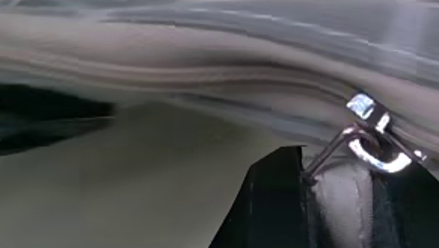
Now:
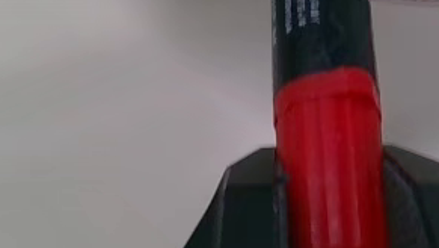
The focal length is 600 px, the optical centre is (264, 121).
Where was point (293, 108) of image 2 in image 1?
moved
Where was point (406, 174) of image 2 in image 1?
on the gripper
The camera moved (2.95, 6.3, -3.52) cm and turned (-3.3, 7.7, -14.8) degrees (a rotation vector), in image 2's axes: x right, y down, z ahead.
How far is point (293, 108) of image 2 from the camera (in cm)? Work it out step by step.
In image 1: it moved, so can't triangulate
Depth by eye: about 9.4 cm
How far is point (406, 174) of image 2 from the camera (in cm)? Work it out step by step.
In image 1: it moves with the camera, so can't triangulate
Depth by eye: about 8.2 cm
